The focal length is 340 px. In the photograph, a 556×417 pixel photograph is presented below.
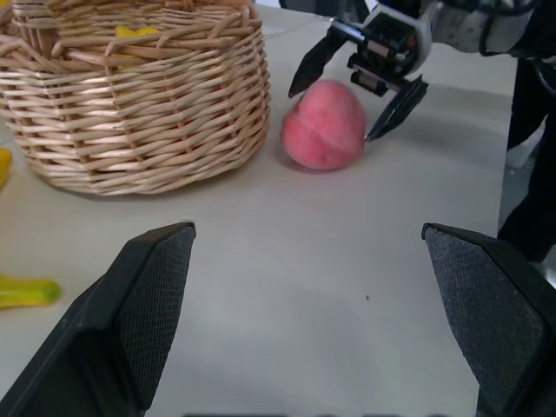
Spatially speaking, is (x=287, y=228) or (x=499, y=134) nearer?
(x=287, y=228)

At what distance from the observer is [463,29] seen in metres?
0.289

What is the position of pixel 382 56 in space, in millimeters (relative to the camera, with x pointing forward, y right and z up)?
(291, 88, 131)

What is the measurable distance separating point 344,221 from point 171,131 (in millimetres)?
129

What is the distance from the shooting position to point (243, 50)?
22.9cm

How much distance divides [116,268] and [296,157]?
217 millimetres

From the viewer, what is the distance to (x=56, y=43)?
0.176 m

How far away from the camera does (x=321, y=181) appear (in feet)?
0.895

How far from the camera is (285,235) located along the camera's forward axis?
224 millimetres

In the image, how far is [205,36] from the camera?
0.207m

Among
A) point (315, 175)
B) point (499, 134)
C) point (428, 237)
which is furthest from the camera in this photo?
point (499, 134)

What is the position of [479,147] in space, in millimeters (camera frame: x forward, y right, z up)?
(335, 197, 62)

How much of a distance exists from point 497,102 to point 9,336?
51.9 cm

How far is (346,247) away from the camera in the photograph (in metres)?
0.220

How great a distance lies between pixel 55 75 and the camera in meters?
0.183

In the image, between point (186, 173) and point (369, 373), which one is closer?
point (369, 373)

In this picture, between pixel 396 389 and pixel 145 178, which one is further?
pixel 145 178

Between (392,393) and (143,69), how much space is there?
20.8 centimetres

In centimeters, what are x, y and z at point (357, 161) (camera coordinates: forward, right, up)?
(29.8, 6.8, 4.2)

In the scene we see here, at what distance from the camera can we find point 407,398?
5.94 inches

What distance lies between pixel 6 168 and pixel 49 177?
4.4 centimetres

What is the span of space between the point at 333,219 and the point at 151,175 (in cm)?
12.6

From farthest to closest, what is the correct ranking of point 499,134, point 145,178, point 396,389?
point 499,134 > point 145,178 > point 396,389
